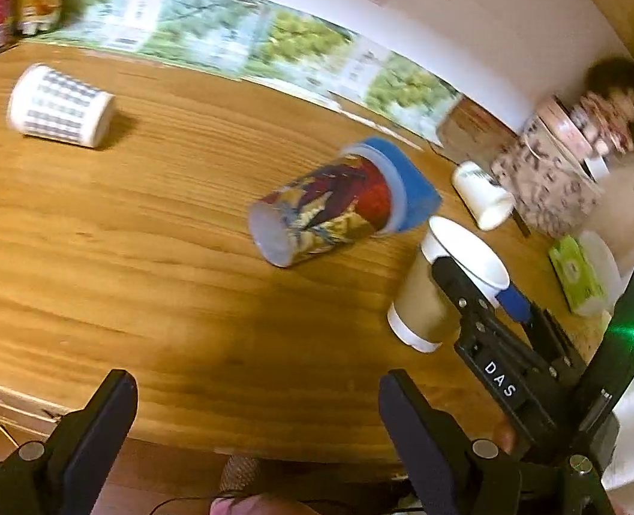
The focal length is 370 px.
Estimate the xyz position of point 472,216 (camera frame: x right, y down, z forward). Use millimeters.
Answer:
(238, -64, 525)

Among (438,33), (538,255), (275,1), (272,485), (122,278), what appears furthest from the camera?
(272,485)

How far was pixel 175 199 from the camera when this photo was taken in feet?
0.953

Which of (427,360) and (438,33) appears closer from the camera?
(427,360)

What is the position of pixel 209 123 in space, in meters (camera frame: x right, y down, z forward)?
(-0.113, -0.149, 0.373)

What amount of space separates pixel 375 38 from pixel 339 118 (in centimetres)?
16.3

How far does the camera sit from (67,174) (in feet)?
0.834

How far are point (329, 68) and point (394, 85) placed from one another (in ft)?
0.379

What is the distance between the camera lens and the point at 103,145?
289mm

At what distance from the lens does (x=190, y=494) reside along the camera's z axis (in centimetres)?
73.0

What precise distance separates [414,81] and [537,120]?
0.849 feet

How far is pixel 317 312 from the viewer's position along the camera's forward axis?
0.290m

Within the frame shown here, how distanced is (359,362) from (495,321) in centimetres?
12.5

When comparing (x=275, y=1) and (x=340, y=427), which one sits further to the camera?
(x=275, y=1)

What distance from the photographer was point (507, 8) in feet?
1.456

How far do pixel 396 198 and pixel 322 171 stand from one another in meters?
0.067

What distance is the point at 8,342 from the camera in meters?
0.165

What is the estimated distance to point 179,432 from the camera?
0.628 ft

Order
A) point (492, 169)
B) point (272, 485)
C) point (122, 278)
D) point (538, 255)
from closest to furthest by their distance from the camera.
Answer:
point (122, 278)
point (538, 255)
point (492, 169)
point (272, 485)

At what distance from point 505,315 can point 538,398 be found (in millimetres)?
250

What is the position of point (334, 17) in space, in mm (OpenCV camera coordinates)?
(42, -367, 480)

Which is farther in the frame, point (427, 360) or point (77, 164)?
point (427, 360)

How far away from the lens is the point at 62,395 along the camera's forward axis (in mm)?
167
